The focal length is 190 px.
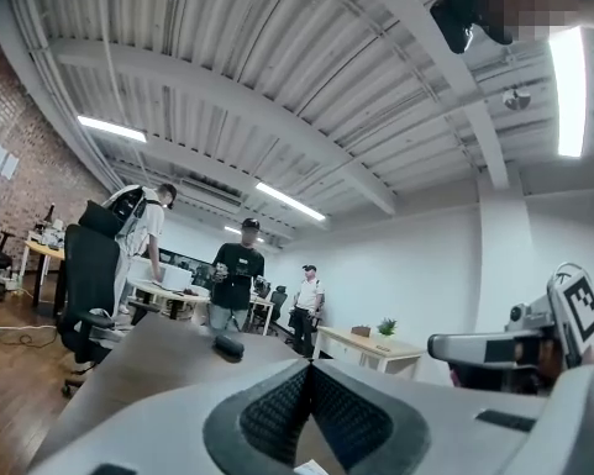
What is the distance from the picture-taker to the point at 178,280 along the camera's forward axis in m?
1.811

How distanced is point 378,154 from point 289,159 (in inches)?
51.32

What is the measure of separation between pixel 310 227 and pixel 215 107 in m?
3.373

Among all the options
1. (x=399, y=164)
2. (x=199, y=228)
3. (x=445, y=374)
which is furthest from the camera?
(x=199, y=228)

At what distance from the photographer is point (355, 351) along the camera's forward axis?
2490 millimetres

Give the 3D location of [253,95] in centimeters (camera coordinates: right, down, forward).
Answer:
(-47.3, -154.5, 180.0)

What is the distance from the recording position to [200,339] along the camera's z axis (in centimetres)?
71.4

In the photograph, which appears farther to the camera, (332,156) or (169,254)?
(169,254)

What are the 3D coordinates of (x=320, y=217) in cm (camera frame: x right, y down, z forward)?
(37.9, -32.6, 303.2)

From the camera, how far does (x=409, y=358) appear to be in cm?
175.1

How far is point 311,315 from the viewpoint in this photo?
2.964 metres

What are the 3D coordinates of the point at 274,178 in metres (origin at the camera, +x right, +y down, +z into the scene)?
(-0.407, -1.090, 3.397)

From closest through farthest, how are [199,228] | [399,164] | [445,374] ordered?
[445,374], [399,164], [199,228]

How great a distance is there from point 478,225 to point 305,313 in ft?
9.420

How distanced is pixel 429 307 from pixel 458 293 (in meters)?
0.411

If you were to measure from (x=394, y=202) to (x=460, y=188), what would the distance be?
3.295ft

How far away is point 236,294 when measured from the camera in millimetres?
1503

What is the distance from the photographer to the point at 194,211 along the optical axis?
194.96 inches

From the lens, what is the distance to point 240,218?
5232 mm

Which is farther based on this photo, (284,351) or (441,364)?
(441,364)

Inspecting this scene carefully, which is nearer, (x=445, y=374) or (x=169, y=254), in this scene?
(x=445, y=374)

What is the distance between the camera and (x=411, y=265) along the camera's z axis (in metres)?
2.302

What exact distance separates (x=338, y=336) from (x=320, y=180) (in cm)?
234.0
